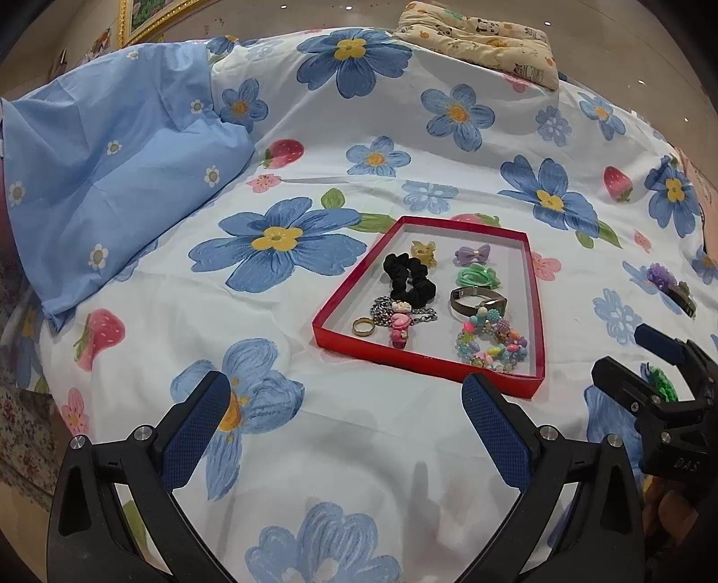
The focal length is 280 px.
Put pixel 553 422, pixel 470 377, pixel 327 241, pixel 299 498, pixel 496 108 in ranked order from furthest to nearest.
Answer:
pixel 496 108 → pixel 327 241 → pixel 553 422 → pixel 299 498 → pixel 470 377

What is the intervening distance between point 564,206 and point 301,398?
2.243ft

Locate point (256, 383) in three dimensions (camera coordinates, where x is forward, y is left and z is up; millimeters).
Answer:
(186, 65, -63)

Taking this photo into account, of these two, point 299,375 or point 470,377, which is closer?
point 470,377

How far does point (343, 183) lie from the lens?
0.548m

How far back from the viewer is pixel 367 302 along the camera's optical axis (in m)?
0.310

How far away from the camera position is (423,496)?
12.4 cm

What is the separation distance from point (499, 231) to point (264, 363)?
38.8cm

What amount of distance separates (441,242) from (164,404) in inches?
16.68

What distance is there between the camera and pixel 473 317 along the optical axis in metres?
0.251

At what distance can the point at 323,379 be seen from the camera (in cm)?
19.0

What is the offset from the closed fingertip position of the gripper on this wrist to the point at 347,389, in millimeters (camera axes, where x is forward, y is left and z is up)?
(49, -1, -29)

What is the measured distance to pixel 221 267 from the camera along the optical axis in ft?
1.236

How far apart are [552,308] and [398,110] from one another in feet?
1.723

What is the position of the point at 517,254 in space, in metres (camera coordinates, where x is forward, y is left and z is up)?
(0.361, -0.260, 0.062)

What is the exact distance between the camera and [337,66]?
0.490 m

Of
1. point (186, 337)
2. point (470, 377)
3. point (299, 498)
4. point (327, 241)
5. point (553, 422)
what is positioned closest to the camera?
point (470, 377)

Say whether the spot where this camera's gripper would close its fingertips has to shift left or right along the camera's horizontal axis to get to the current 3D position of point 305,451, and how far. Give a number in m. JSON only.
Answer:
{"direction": "left", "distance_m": 0.025}

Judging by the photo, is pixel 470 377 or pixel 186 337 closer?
pixel 470 377

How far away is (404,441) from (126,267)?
1.647ft

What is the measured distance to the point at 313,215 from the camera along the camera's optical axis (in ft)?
1.566

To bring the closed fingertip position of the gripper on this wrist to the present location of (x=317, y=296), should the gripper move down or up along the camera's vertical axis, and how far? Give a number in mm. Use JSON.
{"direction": "up", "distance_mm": 33}

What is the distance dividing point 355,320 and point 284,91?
62.7cm

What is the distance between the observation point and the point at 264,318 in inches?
11.16

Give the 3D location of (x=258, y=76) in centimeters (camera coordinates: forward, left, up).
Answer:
(53.8, 23.2, 58.3)

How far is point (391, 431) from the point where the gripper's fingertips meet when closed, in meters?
0.059

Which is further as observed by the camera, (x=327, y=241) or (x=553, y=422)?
(x=327, y=241)
